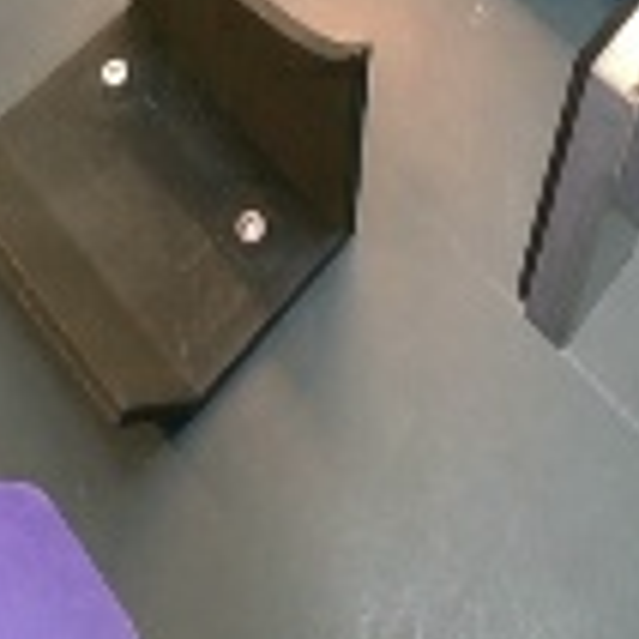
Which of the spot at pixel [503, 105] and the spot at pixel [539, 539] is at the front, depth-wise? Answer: That would be the spot at pixel [539, 539].
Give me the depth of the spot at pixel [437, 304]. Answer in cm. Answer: Close to 33.4 cm.
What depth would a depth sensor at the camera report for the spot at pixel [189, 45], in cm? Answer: Estimated at 35.1 cm.
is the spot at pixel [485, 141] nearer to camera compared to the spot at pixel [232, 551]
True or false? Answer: false
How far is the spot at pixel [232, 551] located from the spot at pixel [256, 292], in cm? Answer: 6.8 cm or so.
